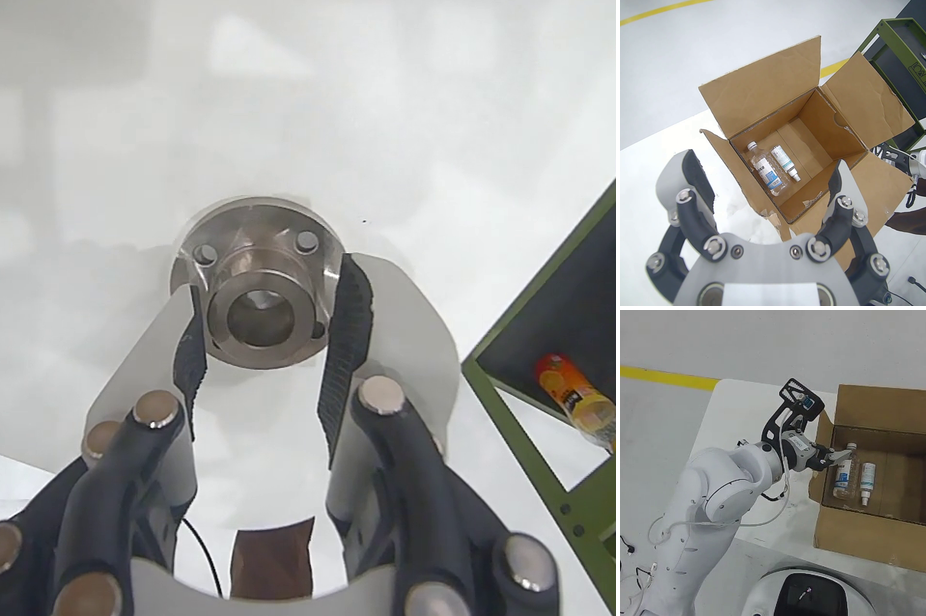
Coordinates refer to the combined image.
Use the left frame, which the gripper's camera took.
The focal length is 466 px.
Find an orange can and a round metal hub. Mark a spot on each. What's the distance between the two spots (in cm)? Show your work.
Orange can: pixel (576, 388), depth ≈ 68.9 cm
Round metal hub: pixel (252, 258), depth ≈ 12.6 cm
Gap in the image plane ≈ 50.0 cm
Depth gap = 68.9 − 12.6 = 56.3 cm
Distance = √(gap in the image plane² + depth gap²) = √(50.0² + 56.3²) = 75.3 cm
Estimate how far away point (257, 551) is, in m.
0.644
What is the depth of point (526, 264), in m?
0.140
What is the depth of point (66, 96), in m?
0.123
